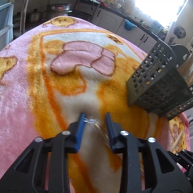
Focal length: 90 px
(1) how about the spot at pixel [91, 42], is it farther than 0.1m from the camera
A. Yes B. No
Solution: A. Yes
